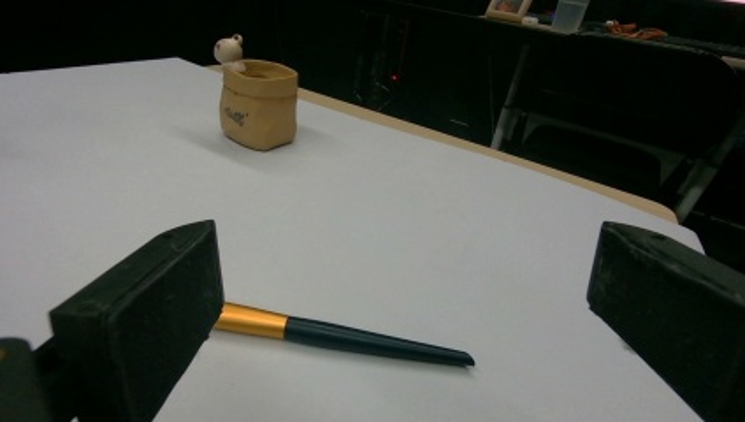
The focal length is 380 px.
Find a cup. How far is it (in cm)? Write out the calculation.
Location: (259, 88)
Edges: (220, 103), (295, 106)
Apparent size = sqrt((295 - 220)^2 + (106 - 103)^2) = 75 px
Physical size ≈ 7.9 cm
Depth = focal length * physical size / apparent size = 380 * 7.9 / 75 = 40.0 cm
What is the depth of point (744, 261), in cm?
155.5
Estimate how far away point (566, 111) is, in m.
1.363
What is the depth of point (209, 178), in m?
0.345
